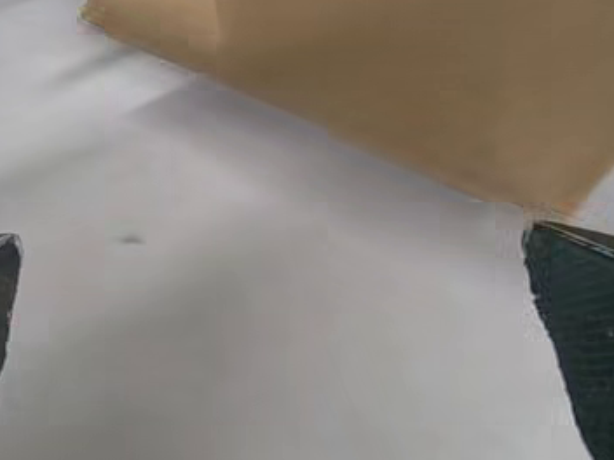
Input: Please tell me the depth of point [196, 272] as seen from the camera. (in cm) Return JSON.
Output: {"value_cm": 24.9}
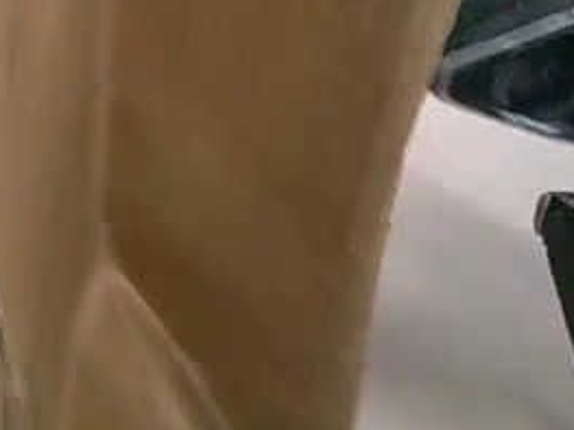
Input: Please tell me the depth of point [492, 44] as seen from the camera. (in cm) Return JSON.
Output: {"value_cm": 11.8}
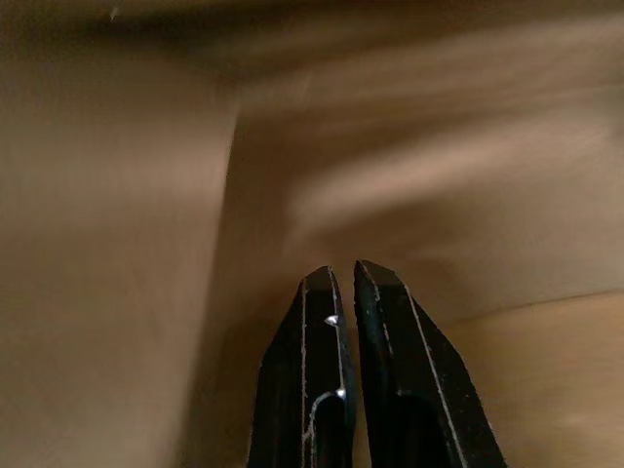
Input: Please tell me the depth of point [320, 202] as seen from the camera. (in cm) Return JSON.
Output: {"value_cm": 11.8}
